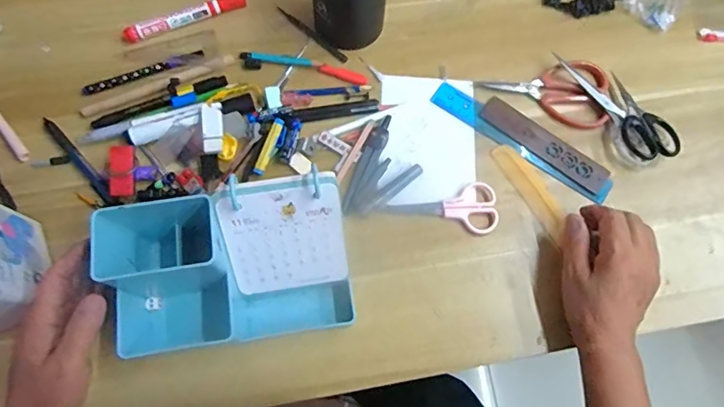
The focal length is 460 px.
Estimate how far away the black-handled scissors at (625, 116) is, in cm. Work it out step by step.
Opposite edges: (552, 52), (669, 156)
True span across the line of sight ≈ 17.0 cm
Span in pixels = √((669 − 552)² + (156 − 52)²) = 157 px
Depth = focal length × true span ÷ span in pixels = 460 × 17.0 ÷ 157 = 49.8 cm
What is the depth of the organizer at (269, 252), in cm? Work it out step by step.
Opposite edges: (89, 273), (343, 234)
True span across the line of sight ≈ 22.0 cm
Span in pixels = √((343 − 89)² + (273 − 234)²) = 257 px
Depth = focal length × true span ÷ span in pixels = 460 × 22.0 ÷ 257 = 39.4 cm
